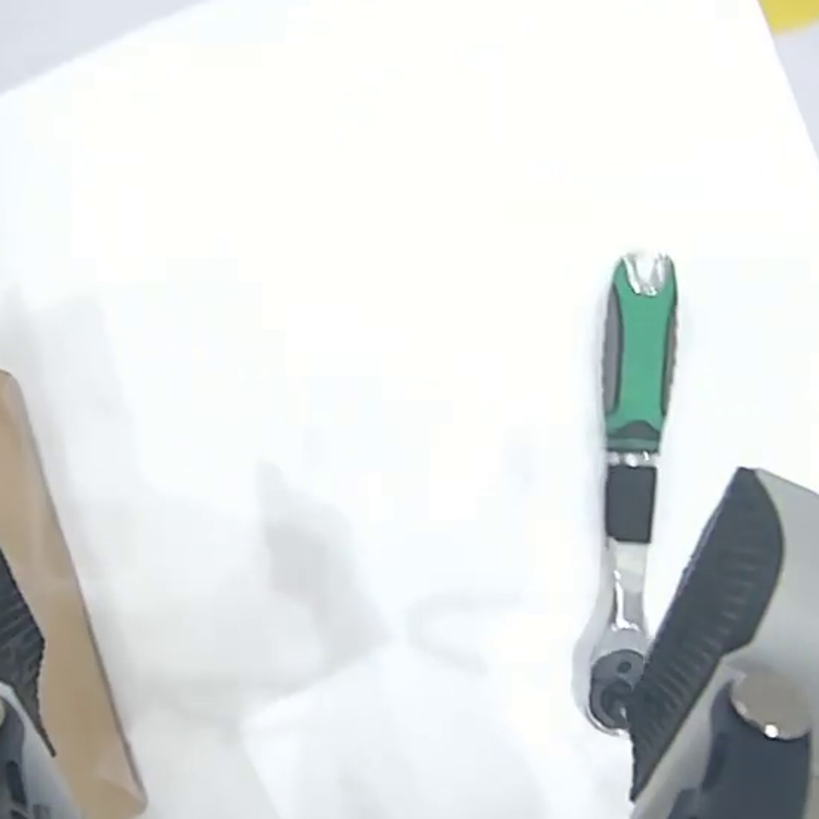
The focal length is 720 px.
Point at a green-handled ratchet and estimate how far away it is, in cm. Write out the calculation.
Position in the image: (639, 319)
Edge pixels: (616, 732), (644, 251)
Size in the image = sqrt((644 - 616)**2 + (732 - 251)**2) = 482 px
Actual size ~ 19.8 cm
Distance from the camera = focal length * actual size / size in the image = 720 * 19.8 / 482 = 29.6 cm
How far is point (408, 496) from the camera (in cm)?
33.3
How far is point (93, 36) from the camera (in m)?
1.143
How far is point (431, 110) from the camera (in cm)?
34.0
